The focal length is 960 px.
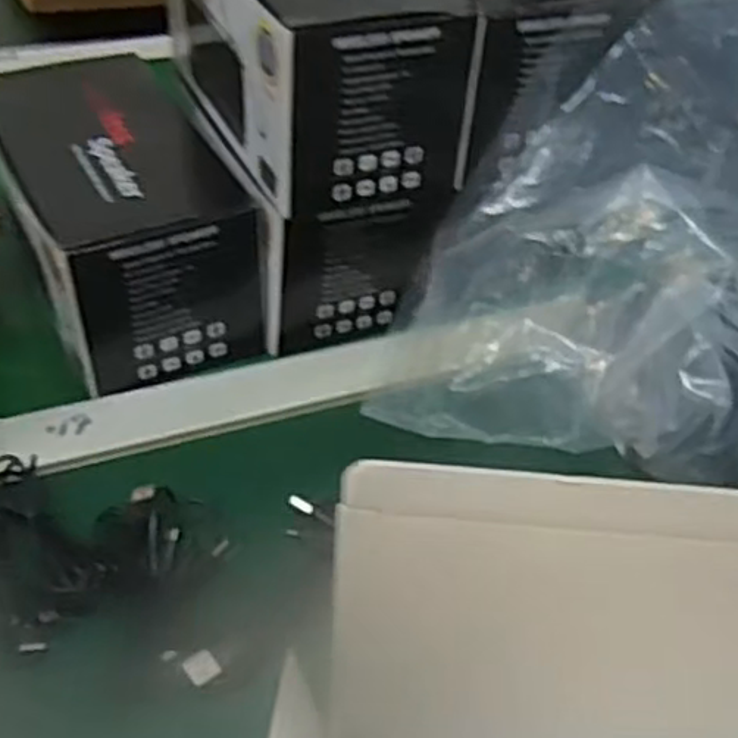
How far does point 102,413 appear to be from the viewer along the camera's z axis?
53.0 cm

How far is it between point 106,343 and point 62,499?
3.58 inches

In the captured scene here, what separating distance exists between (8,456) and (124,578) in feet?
0.30

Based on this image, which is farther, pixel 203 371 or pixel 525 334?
pixel 203 371

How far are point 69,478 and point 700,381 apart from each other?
1.005 ft

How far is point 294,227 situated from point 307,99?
0.246 feet

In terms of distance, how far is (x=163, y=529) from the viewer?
444mm

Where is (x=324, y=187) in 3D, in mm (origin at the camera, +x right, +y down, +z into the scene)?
(-23, -95, 502)

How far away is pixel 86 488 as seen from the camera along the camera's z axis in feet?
1.57

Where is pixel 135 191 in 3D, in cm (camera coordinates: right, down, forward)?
(-12.2, -9.3, 51.4)

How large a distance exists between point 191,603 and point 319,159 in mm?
226

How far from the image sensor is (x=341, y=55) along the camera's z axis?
45.8 cm

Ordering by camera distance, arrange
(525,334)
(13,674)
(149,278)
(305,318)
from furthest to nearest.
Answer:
(305,318), (149,278), (525,334), (13,674)

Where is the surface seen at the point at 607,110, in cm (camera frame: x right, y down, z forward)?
(10.4, -11.2, 41.1)

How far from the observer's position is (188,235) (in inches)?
19.79

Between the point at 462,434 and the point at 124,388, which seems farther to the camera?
the point at 124,388

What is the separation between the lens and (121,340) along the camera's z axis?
52.5cm

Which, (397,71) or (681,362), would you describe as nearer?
(681,362)

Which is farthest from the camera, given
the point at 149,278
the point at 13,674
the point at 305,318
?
the point at 305,318

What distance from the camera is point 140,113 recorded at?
24.47 inches

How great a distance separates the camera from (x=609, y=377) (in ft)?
1.43

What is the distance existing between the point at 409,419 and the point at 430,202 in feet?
0.46

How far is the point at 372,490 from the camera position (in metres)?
0.23
